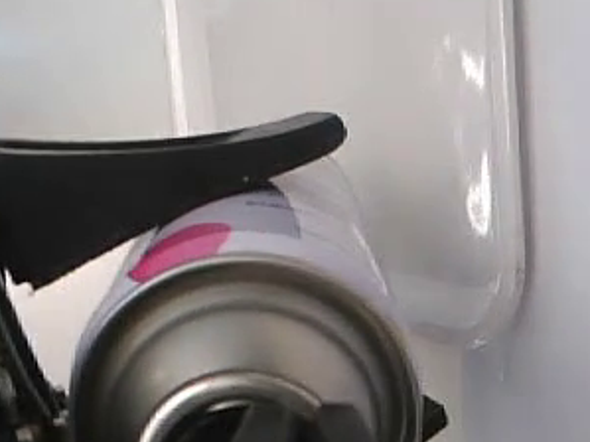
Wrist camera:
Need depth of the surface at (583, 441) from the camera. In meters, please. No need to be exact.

0.24

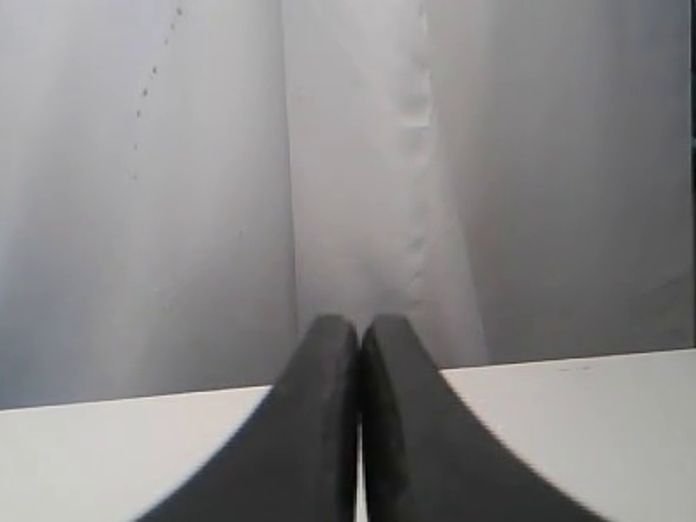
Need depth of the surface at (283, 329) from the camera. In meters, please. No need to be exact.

0.89

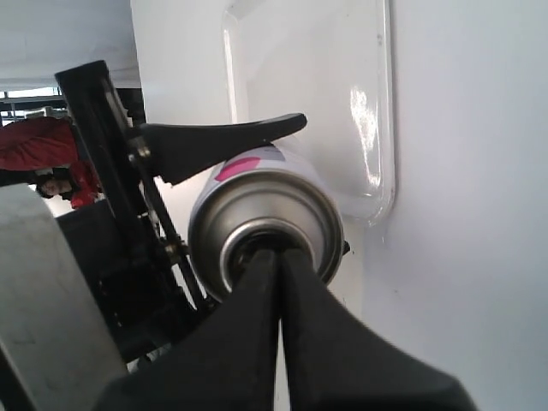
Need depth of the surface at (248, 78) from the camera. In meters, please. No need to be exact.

0.38

